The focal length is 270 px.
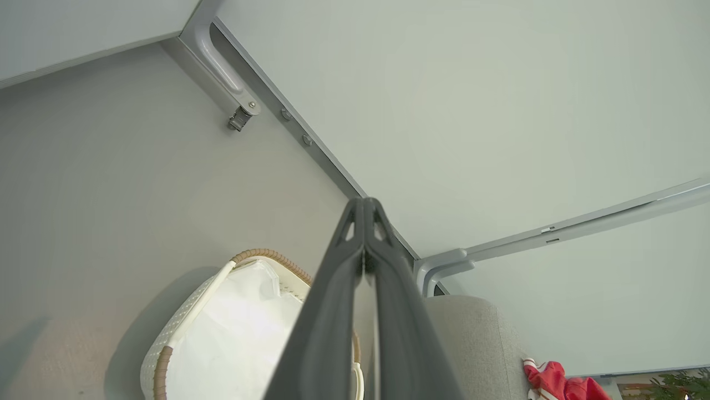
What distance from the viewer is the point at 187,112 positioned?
22.00 inches

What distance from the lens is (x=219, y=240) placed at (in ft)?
1.693

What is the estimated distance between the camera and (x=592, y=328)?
982 millimetres

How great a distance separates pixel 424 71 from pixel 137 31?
1.731ft

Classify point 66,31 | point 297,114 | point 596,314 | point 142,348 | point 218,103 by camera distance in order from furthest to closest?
1. point 596,314
2. point 297,114
3. point 218,103
4. point 142,348
5. point 66,31

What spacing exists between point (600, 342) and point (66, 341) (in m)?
1.582

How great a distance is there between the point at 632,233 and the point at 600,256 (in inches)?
4.44

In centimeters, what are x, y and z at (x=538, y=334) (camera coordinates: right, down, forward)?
(76.1, 59.5, 108.7)

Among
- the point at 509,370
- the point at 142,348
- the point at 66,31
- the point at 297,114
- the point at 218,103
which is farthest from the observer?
the point at 297,114

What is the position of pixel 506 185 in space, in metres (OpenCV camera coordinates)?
(0.401, -0.014, 0.711)

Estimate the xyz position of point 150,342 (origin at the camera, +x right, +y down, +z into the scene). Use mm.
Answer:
(-297, 221, 379)

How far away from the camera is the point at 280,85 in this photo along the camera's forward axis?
679mm

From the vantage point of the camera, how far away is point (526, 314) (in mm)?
1027

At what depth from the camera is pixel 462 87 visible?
586mm

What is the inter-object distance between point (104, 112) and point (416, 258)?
2.995ft

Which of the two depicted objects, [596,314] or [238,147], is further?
[596,314]

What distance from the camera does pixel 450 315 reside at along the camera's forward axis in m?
0.646

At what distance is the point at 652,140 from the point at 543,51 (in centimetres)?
32.8

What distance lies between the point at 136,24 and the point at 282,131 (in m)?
0.398

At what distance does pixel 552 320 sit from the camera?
39.92 inches

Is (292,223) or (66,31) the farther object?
(292,223)

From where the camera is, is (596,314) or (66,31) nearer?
(66,31)

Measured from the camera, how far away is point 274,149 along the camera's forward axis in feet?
2.351
